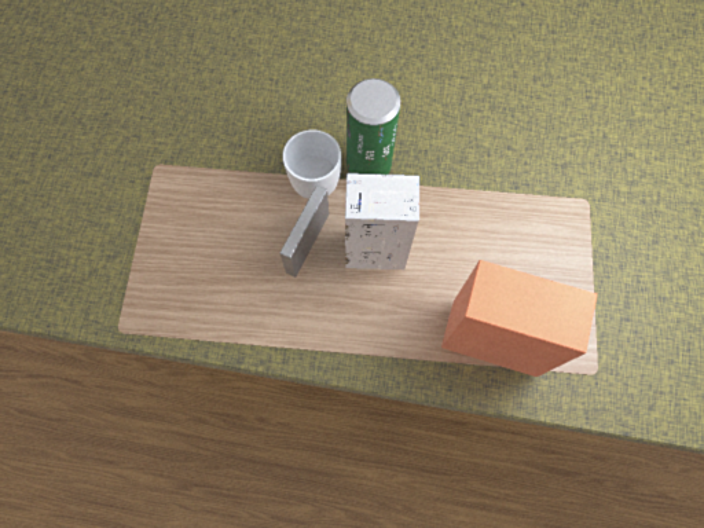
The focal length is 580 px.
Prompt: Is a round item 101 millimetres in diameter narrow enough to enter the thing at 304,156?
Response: no

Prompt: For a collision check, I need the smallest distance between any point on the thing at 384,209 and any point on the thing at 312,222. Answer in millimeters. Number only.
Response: 27

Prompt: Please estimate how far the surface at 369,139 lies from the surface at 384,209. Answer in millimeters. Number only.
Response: 102

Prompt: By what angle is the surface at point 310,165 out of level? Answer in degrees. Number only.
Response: 1

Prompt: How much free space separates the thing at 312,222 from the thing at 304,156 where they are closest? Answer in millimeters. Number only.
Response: 10

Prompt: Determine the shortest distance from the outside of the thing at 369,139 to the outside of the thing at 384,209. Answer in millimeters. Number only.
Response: 59

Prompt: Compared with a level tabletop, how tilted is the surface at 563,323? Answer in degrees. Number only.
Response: 0

